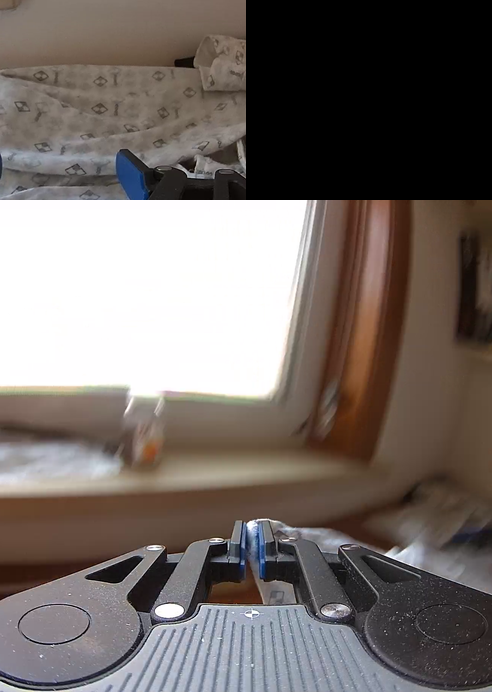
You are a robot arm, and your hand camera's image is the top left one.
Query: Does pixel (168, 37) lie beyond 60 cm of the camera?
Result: Nope
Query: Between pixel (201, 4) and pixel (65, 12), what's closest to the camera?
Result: pixel (65, 12)
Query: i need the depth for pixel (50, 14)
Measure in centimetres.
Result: 28.5
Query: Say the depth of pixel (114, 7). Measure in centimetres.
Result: 30.4
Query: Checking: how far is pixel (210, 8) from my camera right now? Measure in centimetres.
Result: 34.2
